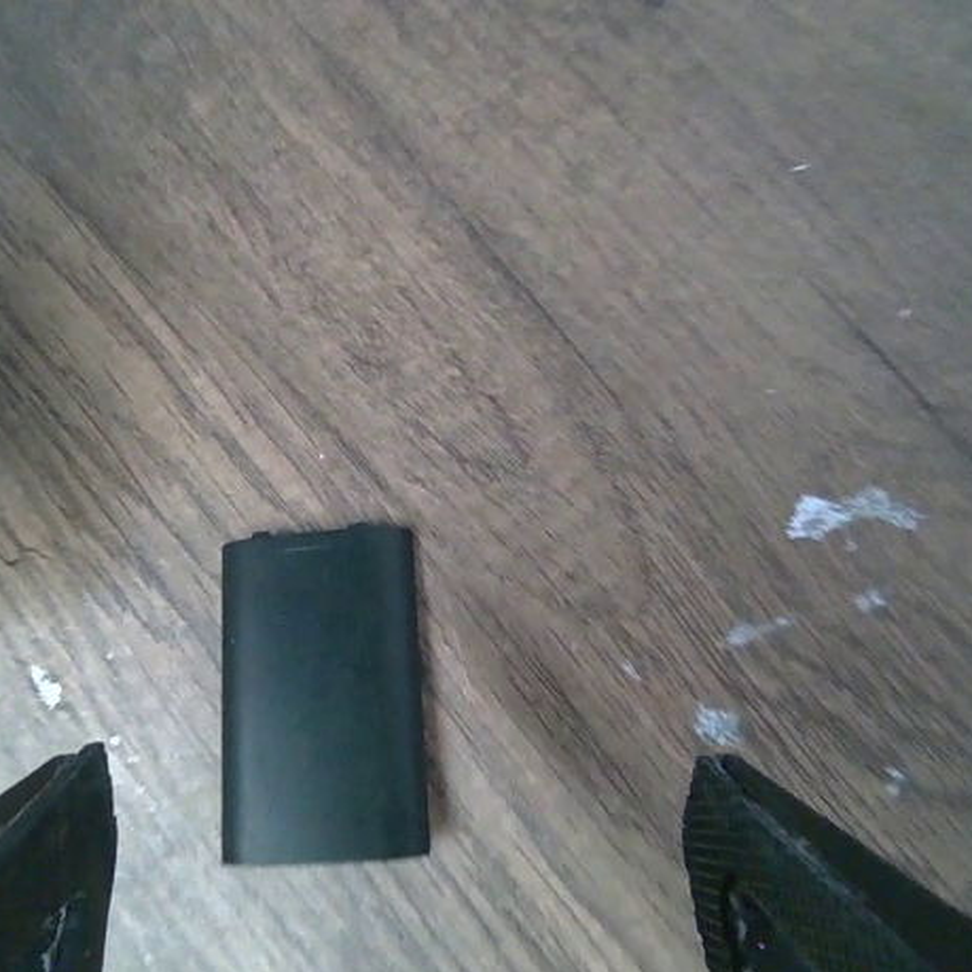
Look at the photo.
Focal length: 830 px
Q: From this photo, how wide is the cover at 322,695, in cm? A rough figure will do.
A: About 4cm
